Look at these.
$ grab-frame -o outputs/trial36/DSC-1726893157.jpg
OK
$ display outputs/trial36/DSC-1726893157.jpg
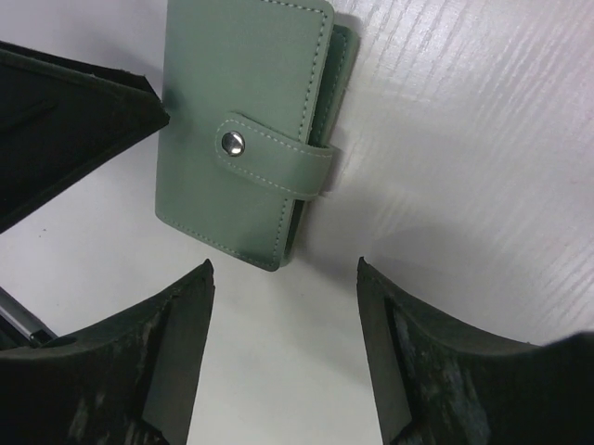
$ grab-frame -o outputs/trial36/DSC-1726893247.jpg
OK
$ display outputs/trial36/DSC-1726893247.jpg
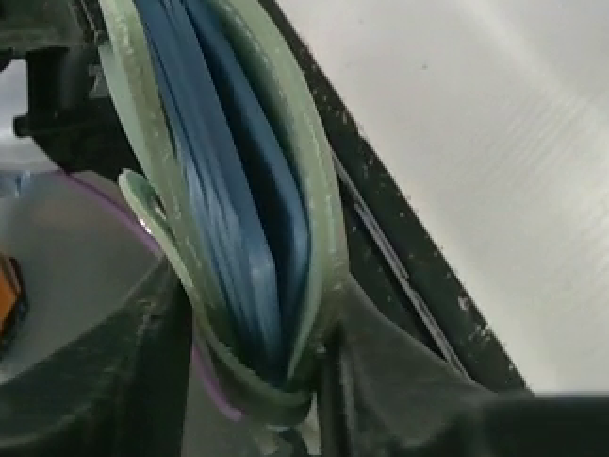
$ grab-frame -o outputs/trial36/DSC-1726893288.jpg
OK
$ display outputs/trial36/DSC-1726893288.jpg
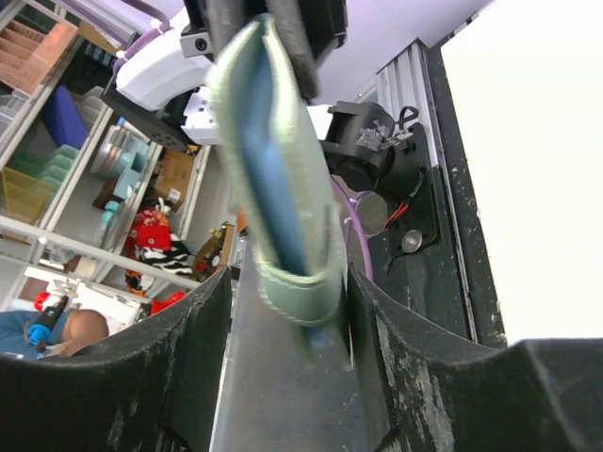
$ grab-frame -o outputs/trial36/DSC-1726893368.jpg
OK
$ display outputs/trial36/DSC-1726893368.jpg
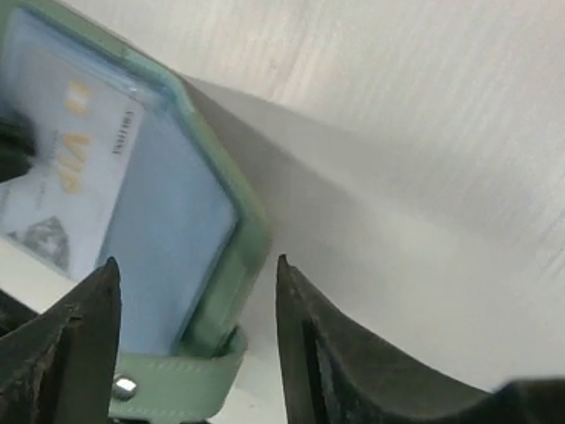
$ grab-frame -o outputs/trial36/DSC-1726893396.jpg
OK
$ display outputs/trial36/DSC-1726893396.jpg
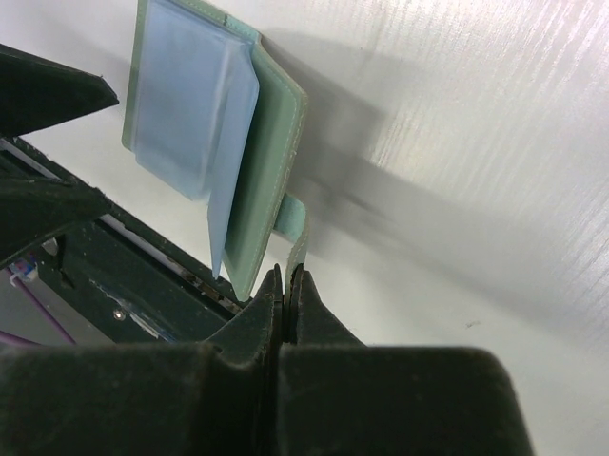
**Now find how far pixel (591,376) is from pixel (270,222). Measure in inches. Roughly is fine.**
6 inches

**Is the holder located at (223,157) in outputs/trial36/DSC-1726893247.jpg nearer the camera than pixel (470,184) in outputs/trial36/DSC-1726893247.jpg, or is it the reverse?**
The holder located at (223,157) in outputs/trial36/DSC-1726893247.jpg

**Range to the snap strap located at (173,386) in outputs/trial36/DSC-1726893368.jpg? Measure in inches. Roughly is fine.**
7 inches

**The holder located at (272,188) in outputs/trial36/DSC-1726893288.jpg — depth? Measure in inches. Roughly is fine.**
4 inches

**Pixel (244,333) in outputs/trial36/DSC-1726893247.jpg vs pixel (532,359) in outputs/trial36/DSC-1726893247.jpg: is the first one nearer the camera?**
Yes

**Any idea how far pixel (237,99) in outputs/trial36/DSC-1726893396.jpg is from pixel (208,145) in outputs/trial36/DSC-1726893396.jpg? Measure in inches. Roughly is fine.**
2 inches

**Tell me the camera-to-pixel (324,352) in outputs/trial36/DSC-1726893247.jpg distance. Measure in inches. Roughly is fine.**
4 inches

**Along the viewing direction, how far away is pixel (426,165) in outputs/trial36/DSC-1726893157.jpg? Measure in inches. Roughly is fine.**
5 inches

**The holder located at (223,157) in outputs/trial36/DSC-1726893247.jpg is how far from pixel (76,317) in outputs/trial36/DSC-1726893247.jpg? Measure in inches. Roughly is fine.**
24 inches

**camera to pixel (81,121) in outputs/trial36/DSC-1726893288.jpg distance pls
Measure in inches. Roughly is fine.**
81 inches

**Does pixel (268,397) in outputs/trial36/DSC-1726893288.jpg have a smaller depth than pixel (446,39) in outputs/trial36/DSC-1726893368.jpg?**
No

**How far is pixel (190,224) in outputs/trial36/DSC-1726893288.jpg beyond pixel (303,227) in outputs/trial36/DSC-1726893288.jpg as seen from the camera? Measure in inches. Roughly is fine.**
90 inches

